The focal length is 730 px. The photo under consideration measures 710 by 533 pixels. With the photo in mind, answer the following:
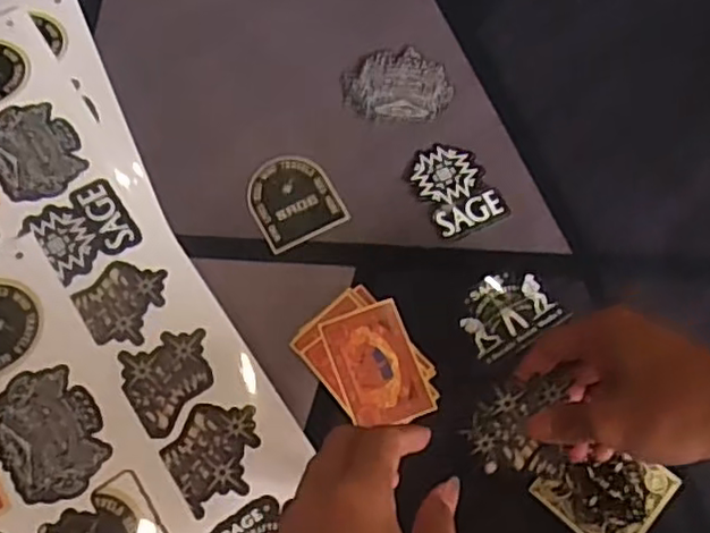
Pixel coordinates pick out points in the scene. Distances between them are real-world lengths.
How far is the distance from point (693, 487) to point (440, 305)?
189 mm

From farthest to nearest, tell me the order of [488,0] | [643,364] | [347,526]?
[488,0]
[643,364]
[347,526]

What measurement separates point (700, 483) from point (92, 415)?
1.199ft

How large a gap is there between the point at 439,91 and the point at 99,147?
0.824ft

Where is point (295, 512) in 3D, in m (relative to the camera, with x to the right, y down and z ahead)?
(-0.028, 0.116, 0.343)

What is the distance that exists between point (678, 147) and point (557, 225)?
0.113m

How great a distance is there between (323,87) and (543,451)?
31.3 cm

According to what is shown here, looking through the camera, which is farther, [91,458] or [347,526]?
[91,458]

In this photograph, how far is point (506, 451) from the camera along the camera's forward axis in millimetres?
424

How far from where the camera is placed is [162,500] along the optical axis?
408 mm

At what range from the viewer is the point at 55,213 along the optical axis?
18.60 inches

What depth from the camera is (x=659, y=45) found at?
569 mm

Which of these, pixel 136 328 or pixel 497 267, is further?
pixel 497 267

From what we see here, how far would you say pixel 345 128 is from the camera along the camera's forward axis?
54.5 cm

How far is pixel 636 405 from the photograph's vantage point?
351mm

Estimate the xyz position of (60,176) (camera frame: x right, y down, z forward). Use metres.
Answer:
(-0.196, -0.060, 0.483)

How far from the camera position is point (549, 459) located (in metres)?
0.417

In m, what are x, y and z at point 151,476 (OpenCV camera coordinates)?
(-0.116, 0.120, 0.413)

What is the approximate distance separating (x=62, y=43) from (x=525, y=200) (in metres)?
0.357

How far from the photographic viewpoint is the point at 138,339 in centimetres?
44.4

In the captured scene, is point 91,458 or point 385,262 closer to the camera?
point 91,458

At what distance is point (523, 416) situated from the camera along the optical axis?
42.6 centimetres

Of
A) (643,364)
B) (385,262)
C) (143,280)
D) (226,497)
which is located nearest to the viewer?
(643,364)
